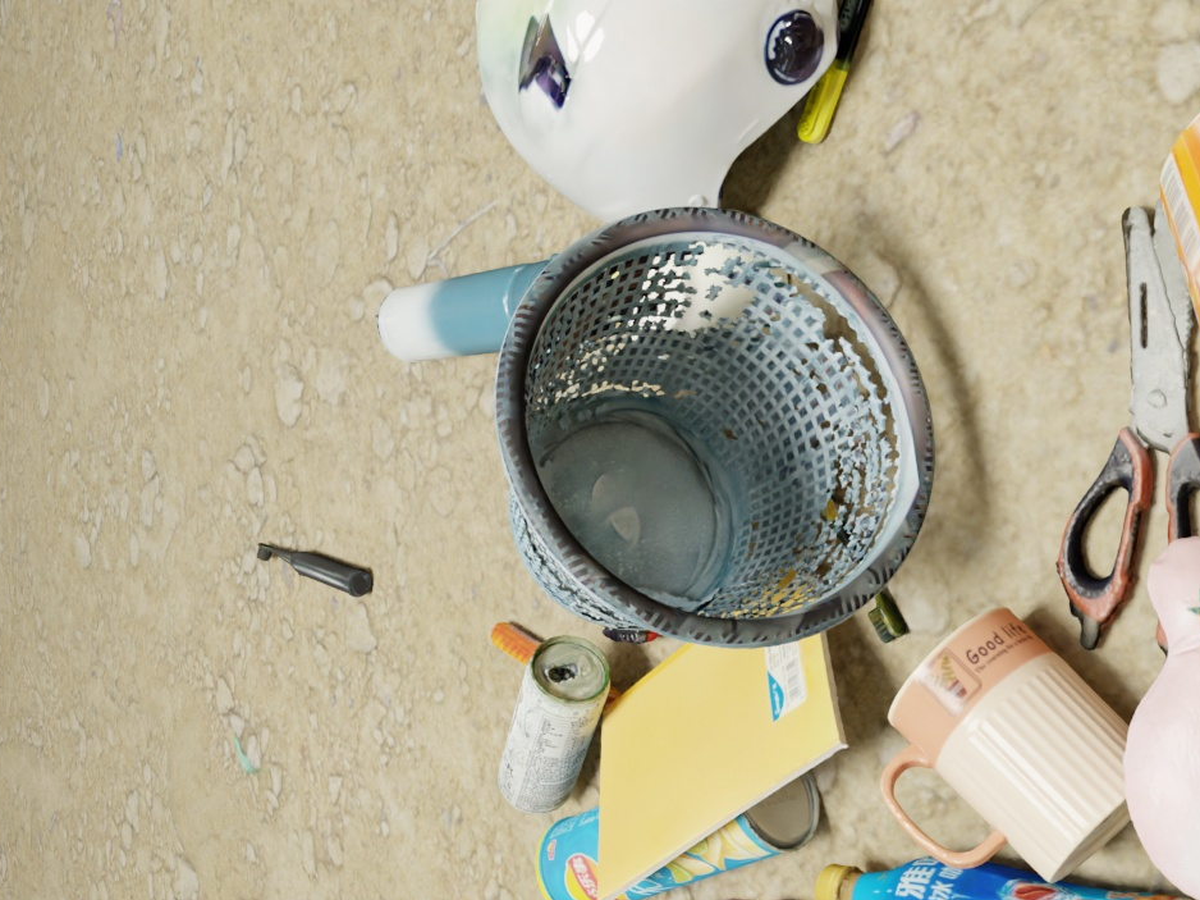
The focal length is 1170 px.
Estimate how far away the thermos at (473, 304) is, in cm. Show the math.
Edges: (381, 304), (543, 271)
Physical size across the view ≈ 12.6 cm
Size in the image = √((543 - 381)² + (304 - 271)²) = 165 px
Depth = focal length · physical size / size in the image = 1170 · 12.6 / 165 = 89.3 cm
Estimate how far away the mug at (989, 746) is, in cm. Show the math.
Edges: (914, 669), (1097, 852)
Physical size across the view ≈ 12.5 cm
Size in the image = √((1097 - 914)² + (852 - 669)²) = 259 px
Depth = focal length · physical size / size in the image = 1170 · 12.5 / 259 = 56.5 cm
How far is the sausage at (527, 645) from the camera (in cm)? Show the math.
Edges: (493, 626), (614, 702)
Physical size across the view ≈ 10.7 cm
Size in the image = √((614 - 493)² + (702 - 626)²) = 143 px
Depth = focal length · physical size / size in the image = 1170 · 10.7 / 143 = 87.5 cm
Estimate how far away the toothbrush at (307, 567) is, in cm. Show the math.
Edges: (257, 547), (373, 587)
Physical size across the view ≈ 12.1 cm
Size in the image = √((373 - 257)² + (587 - 547)²) = 123 px
Depth = focal length · physical size / size in the image = 1170 · 12.1 / 123 = 115.1 cm
